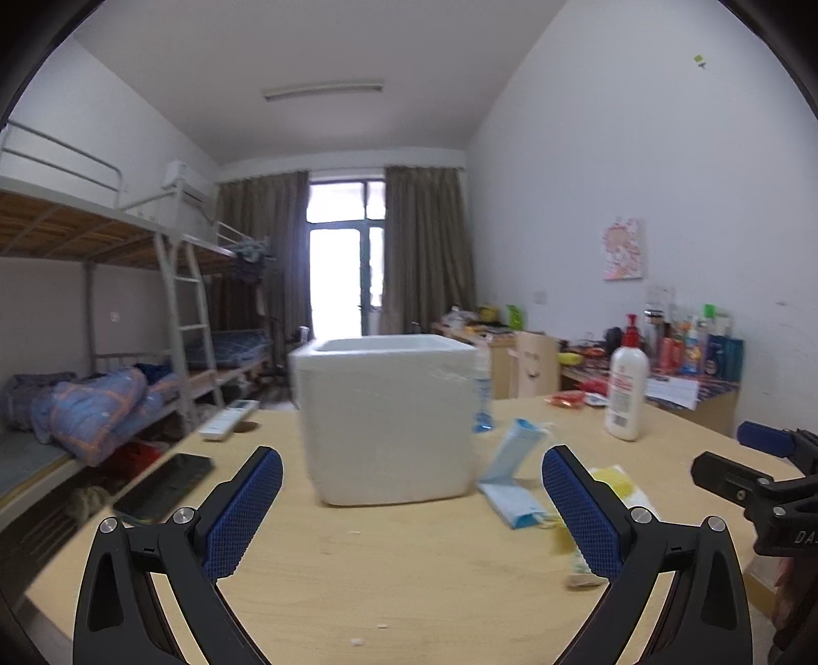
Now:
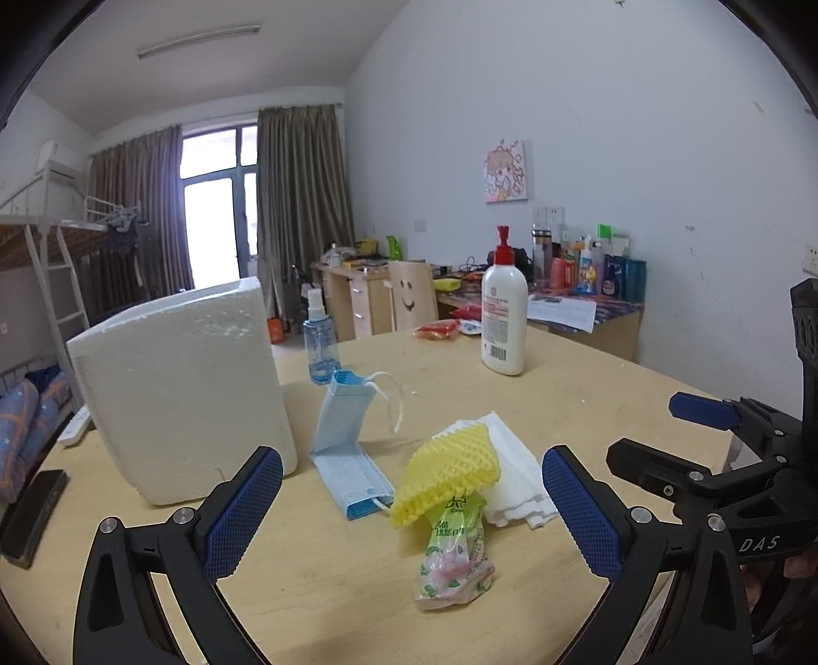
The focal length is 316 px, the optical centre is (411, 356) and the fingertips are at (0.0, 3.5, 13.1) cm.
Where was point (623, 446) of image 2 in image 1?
[705, 458]
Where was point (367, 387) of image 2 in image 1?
[540, 432]
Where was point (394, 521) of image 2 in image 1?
[547, 531]
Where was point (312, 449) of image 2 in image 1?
[480, 478]
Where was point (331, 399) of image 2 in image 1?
[511, 438]
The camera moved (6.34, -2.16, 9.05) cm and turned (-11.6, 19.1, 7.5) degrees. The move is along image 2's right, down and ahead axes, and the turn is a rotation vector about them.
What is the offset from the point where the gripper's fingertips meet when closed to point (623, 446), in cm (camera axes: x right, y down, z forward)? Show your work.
In image 1: (705, 458)
Lens distortion: too large to triangulate
Depth: about 11.4 cm
Right of the camera: about 9.5 cm
Down from the camera: about 4.1 cm
From the fingertips = (right, down, depth) - fingertips = (9.5, 4.1, 11.4) - (0.0, 3.5, 13.1) = (9.5, 0.6, -1.7) cm
Between the fingers? no
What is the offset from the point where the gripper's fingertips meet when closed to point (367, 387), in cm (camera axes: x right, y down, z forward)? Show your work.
In image 1: (540, 432)
Lens distortion: too large to triangulate
Depth: about 23.9 cm
Right of the camera = (x - centre x) * depth / focal length = (367 - 411) * 23.9 / 316 = -3.3 cm
Down from the camera = (y - centre y) * depth / focal length = (387 - 356) * 23.9 / 316 = 2.3 cm
From the fingertips = (right, down, depth) - fingertips = (-3.3, 2.3, 23.9) - (0.0, 3.5, 13.1) = (-3.3, -1.2, 10.8) cm
Between the fingers? no
